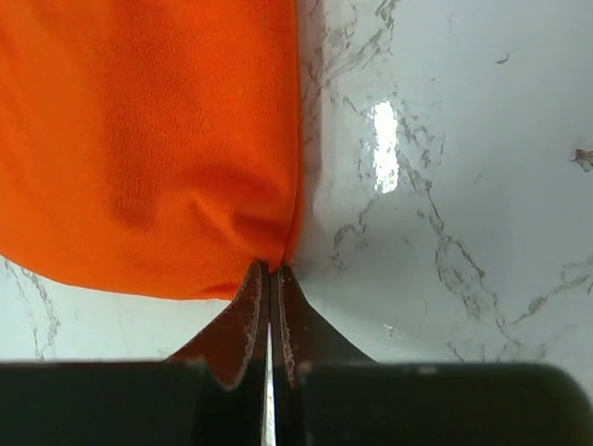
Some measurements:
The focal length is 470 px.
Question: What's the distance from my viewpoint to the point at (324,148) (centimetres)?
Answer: Seen from the camera, the point at (324,148) lies at a depth of 13.3 cm.

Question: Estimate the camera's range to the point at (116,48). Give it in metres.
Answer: Relative to the camera, the point at (116,48) sits at a depth of 0.140 m.

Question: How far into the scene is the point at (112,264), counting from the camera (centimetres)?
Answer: The point at (112,264) appears at a camera distance of 17.2 cm.

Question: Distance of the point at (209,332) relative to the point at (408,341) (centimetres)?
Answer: The estimated distance from the point at (209,332) to the point at (408,341) is 6.9 cm.

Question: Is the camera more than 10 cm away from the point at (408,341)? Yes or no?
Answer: Yes.

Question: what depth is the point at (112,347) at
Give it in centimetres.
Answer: The point at (112,347) appears at a camera distance of 22.1 cm.

